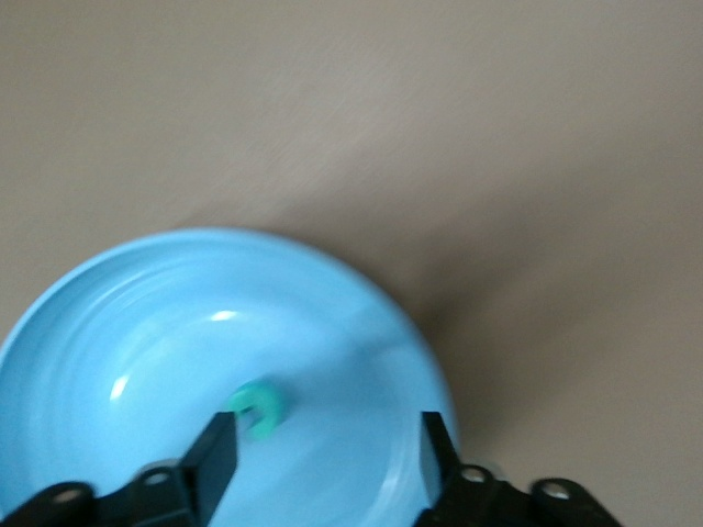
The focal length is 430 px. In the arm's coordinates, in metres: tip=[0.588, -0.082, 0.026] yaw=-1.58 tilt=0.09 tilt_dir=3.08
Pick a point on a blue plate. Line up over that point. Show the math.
Blue plate: at (99, 329)
Going straight down, the gripper lands at: (332, 394)
Gap right in the image ≈ -0.100 m
Gap up in the image ≈ 0.033 m
Image right, in the arm's axes = (cos(yaw), sin(yaw)) = (cos(-1.58), sin(-1.58)) = (-0.009, -1.000)
Image up, in the arm's axes = (-sin(yaw), cos(yaw)) = (1.000, -0.009)
Move = gap right × image right + gap up × image up = -0.100 × (-0.009, -1.000) + 0.033 × (1.000, -0.009) = (0.034, 0.100) m
Goal = tip + move = (0.588, -0.082) + (0.034, 0.100) = (0.622, 0.018) m
Length of the move = √(0.034² + 0.100²) = 0.106 m
Lined up already (within 0.02 m)? 0.106 ≥ 0.02, so no
